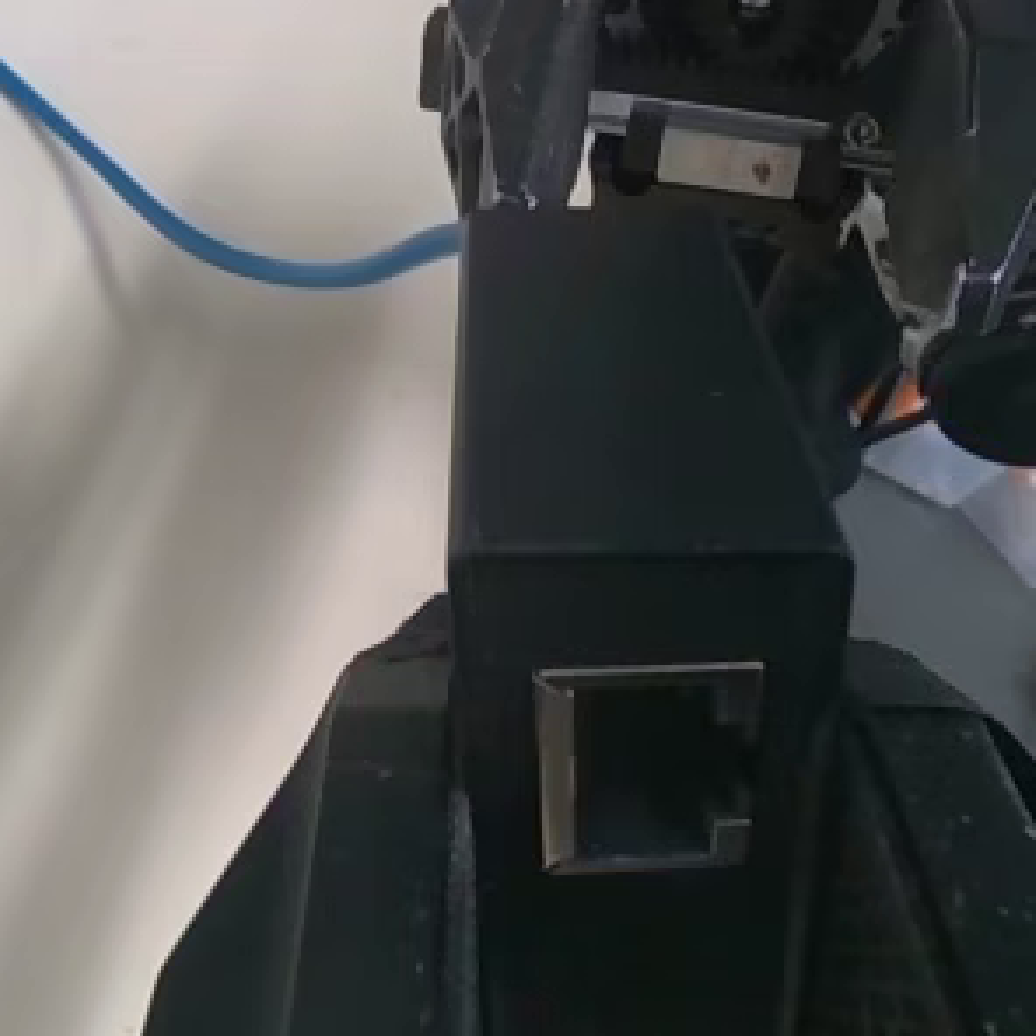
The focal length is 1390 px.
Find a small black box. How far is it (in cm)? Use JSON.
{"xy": [649, 551], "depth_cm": 7.1}
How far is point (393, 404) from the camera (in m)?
0.362
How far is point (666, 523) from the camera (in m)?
0.073
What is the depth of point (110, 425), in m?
0.297
